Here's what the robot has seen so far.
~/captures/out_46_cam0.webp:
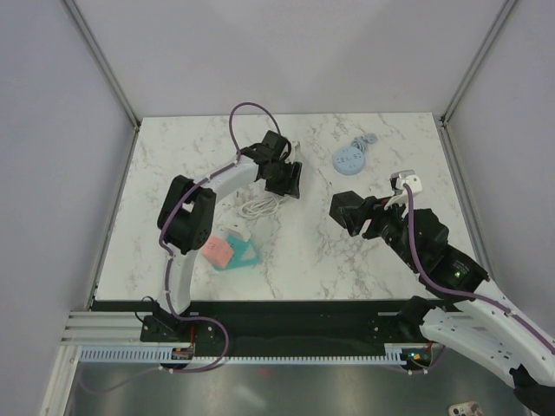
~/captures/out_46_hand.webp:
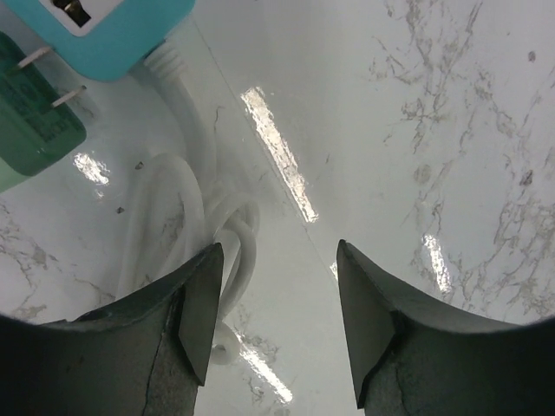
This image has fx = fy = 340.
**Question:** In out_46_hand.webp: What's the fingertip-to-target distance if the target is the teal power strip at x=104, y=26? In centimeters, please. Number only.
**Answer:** 10.2

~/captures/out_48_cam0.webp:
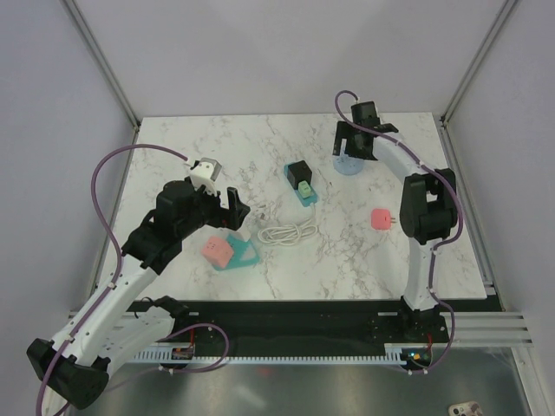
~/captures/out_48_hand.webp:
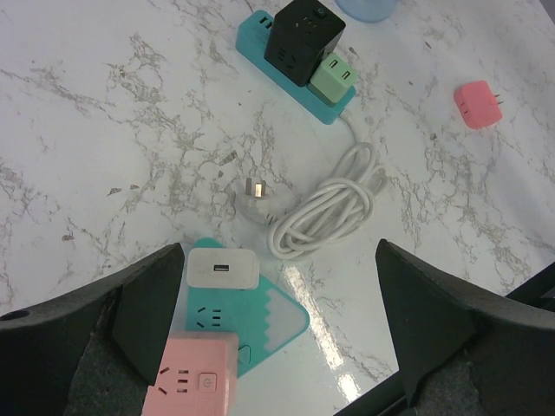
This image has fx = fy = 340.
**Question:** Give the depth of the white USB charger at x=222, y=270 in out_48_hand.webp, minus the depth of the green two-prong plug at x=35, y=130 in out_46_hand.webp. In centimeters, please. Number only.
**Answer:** 16.5

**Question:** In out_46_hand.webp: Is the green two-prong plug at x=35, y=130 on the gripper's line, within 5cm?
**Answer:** No

